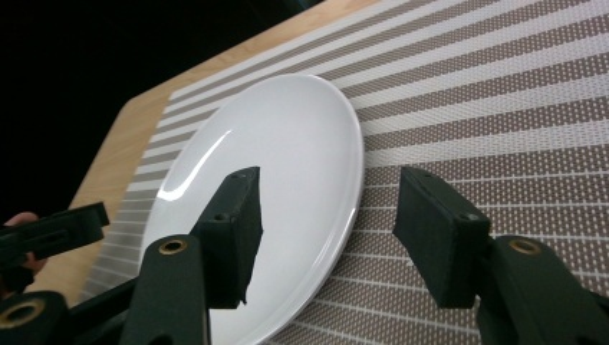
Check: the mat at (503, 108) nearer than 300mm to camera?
Yes
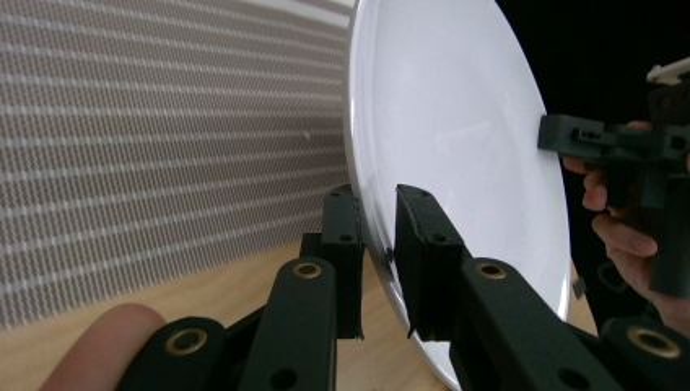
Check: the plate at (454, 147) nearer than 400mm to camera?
Yes
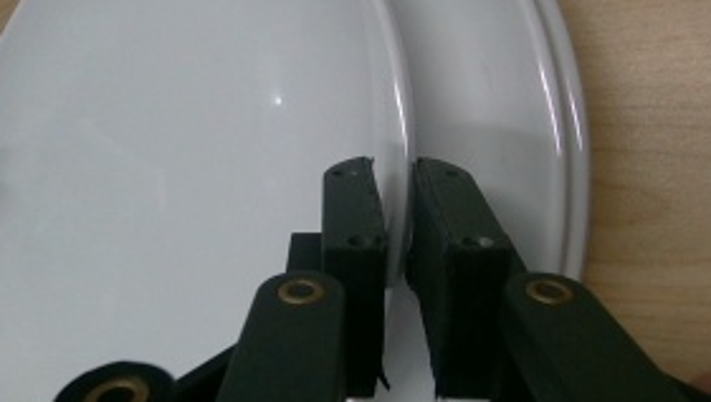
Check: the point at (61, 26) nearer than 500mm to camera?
Yes
